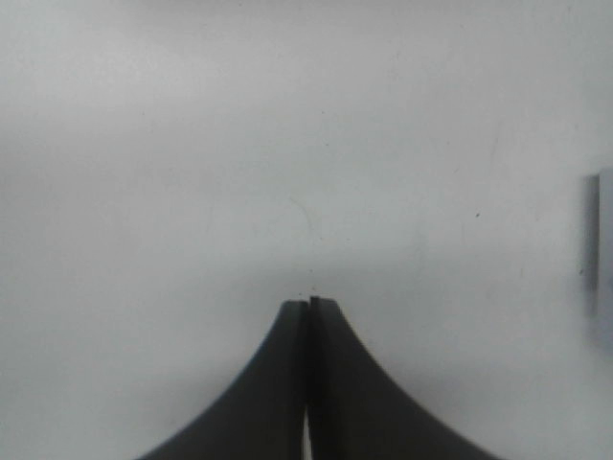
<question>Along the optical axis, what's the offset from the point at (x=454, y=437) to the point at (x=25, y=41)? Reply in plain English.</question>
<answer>The range offset of the point at (x=25, y=41) beyond the point at (x=454, y=437) is 157 mm.</answer>
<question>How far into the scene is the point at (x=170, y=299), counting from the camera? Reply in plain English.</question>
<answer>In camera coordinates, the point at (x=170, y=299) has a depth of 239 mm.</answer>
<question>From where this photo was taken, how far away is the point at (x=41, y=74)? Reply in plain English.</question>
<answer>The distance between the lens and the point at (x=41, y=74) is 224 mm.</answer>
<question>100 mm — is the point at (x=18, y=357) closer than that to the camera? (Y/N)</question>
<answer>N.</answer>
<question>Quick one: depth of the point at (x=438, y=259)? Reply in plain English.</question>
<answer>The point at (x=438, y=259) lies at roughly 254 mm from the camera.</answer>
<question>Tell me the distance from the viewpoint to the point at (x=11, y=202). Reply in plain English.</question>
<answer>Relative to the camera, the point at (x=11, y=202) sits at a depth of 226 mm.</answer>
